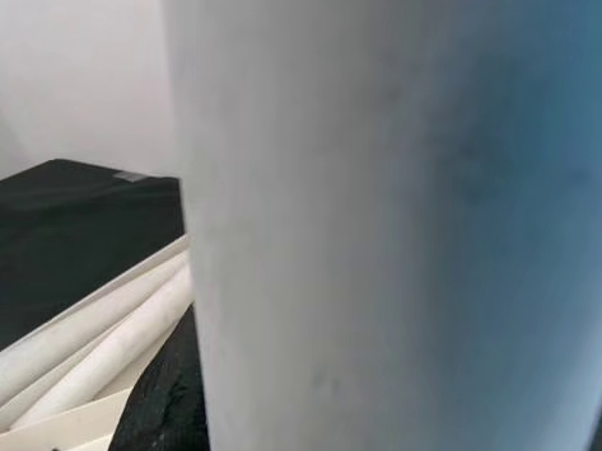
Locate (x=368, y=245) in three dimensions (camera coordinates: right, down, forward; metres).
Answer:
(0.006, 0.002, 0.046)

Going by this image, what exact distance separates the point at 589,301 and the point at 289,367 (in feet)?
0.10

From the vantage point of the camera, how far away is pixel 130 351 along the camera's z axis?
43.4 centimetres

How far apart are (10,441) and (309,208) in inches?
15.26

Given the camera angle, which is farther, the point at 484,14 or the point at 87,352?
the point at 87,352

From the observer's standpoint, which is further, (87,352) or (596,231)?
(87,352)

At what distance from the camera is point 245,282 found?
2.12 inches

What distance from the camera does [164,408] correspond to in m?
0.07

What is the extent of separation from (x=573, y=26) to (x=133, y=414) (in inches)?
2.57

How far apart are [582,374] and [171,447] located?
0.159 feet

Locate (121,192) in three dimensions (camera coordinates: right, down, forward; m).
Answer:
(-0.284, -0.052, 0.814)

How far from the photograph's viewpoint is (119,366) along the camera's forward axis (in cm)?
41.9

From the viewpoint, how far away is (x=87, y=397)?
1.255ft

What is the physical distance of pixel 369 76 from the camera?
0.138 feet

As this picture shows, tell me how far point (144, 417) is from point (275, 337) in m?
0.03

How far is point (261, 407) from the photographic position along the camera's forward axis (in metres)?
0.06

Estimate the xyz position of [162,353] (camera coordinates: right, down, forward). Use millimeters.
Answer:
(-21, 20, 79)

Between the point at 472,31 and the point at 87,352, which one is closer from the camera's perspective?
the point at 472,31

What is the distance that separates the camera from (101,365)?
0.41 meters

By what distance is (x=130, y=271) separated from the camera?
0.55 meters
